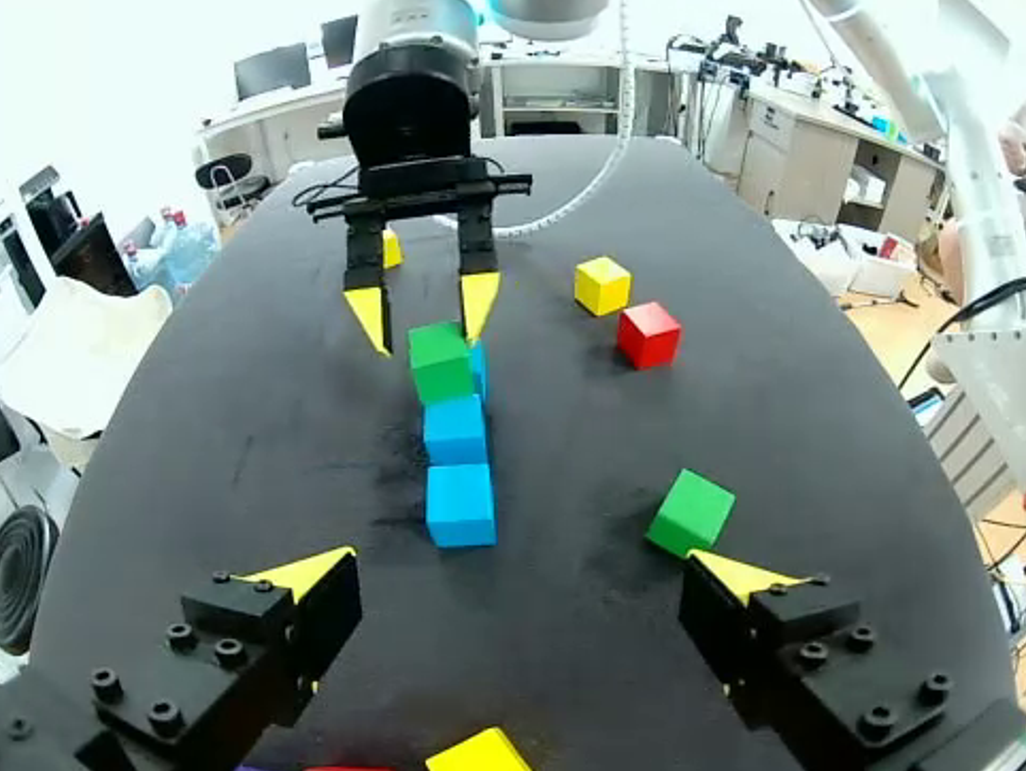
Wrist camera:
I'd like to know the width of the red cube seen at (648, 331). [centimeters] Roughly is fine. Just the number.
4

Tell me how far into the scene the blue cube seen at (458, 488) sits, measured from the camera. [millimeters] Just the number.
209

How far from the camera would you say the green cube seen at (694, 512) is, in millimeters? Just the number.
195

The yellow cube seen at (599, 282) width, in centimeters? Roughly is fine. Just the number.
4

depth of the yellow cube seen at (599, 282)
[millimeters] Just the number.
315

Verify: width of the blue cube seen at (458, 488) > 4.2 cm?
no

